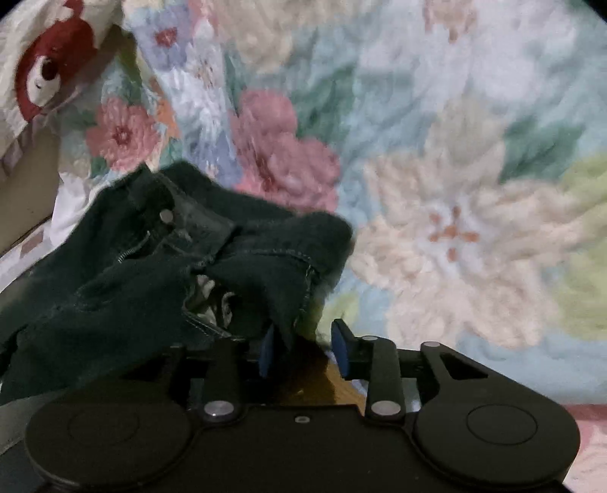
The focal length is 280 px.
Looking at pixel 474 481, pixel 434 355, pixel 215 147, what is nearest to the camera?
pixel 474 481

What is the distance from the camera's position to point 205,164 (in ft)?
1.198

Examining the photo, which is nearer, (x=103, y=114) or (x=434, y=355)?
(x=434, y=355)

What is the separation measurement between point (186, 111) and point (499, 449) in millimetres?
440

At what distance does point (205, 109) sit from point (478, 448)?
0.415 metres

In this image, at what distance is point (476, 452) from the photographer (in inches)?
1.52

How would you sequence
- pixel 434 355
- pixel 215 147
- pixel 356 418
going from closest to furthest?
pixel 356 418, pixel 434 355, pixel 215 147

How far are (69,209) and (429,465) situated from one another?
0.636 metres

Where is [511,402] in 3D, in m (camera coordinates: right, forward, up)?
(0.053, 0.050, -0.033)

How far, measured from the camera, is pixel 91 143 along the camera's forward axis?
0.408 m

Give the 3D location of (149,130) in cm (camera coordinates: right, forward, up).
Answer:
(-28.3, 45.1, 26.8)

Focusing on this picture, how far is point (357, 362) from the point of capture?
93mm

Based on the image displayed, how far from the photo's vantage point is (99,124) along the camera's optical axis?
1.297ft

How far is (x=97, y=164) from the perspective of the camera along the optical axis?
436mm

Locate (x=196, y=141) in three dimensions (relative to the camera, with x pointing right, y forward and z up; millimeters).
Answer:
(-140, 356, 180)

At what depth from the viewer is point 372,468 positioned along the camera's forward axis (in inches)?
1.64

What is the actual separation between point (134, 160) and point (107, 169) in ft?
0.206

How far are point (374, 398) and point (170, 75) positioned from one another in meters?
0.461

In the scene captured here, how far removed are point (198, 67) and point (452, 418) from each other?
432mm

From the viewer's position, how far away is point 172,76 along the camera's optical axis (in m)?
0.323

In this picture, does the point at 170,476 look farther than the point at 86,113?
No

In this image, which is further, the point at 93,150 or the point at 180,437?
the point at 93,150

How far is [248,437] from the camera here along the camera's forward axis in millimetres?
50
